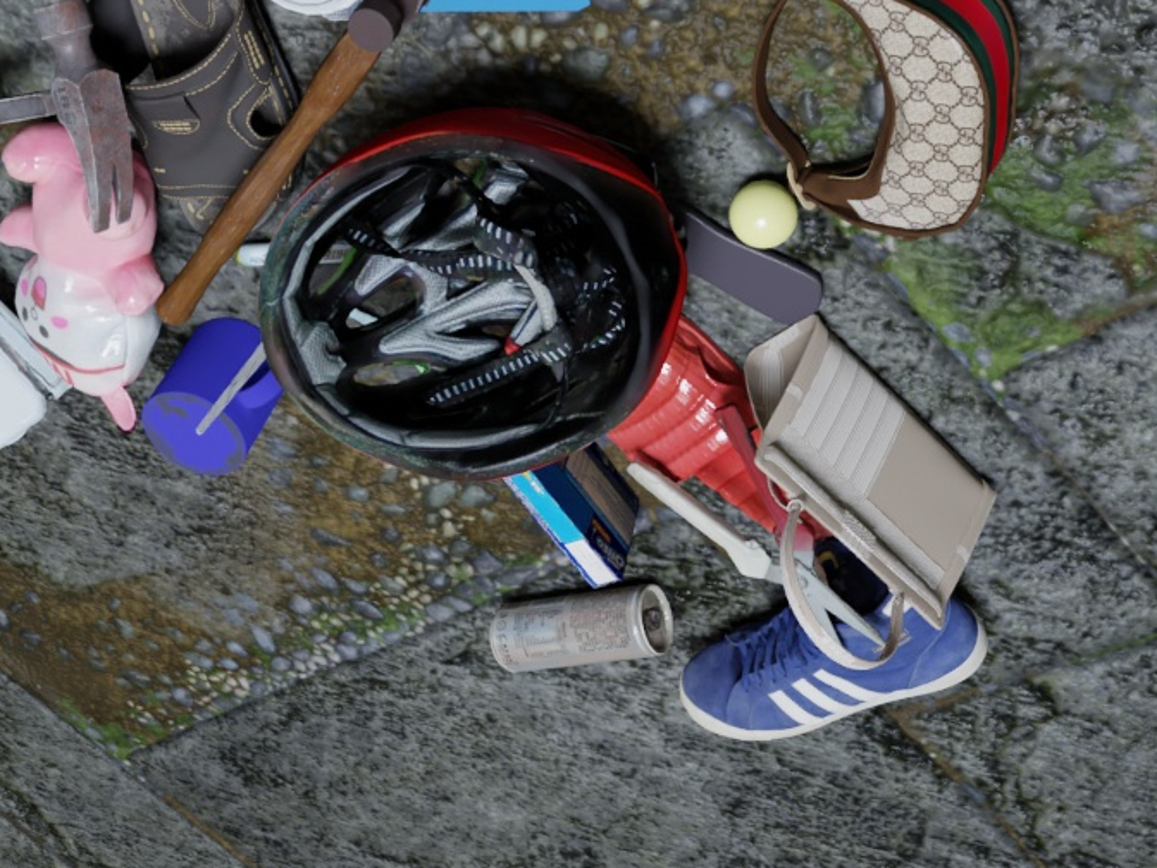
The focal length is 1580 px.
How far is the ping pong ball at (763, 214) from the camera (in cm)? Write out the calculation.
Edge pixels: (727, 213), (800, 213)
Physical size parallel to the image plane: about 4.3 cm
Size in pixels = 800 - 727 = 73 px
Depth = focal length * physical size / size in pixels = 1580 * 4.3 / 73 = 93.1 cm
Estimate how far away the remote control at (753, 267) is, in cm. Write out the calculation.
Edge pixels: (679, 232), (820, 304)
Physical size parallel to the image plane: about 9.9 cm
Size in pixels = sqrt((820 - 679)^2 + (304 - 232)^2) = 158 px
Depth = focal length * physical size / size in pixels = 1580 * 9.9 / 158 = 99.0 cm
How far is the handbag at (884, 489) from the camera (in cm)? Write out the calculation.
Edge pixels: (748, 355), (964, 569)
Physical size parallel to the image plane: about 18.4 cm
Size in pixels = sqrt((964 - 748)^2 + (569 - 355)^2) = 304 px
Depth = focal length * physical size / size in pixels = 1580 * 18.4 / 304 = 95.6 cm
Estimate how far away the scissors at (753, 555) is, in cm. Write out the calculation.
Edge pixels: (641, 460), (844, 664)
Physical size parallel to the image plane: about 18.4 cm
Size in pixels = sqrt((844 - 641)^2 + (664 - 460)^2) = 288 px
Depth = focal length * physical size / size in pixels = 1580 * 18.4 / 288 = 100.9 cm
